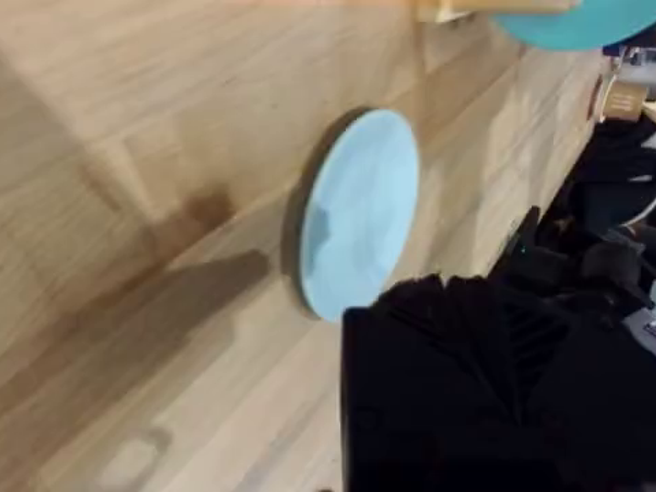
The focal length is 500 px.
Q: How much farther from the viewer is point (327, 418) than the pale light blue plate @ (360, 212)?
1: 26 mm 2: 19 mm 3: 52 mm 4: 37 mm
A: 3
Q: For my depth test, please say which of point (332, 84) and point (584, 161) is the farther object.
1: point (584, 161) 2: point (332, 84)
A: 1
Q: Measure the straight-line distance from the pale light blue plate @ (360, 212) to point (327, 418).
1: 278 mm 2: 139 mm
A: 2
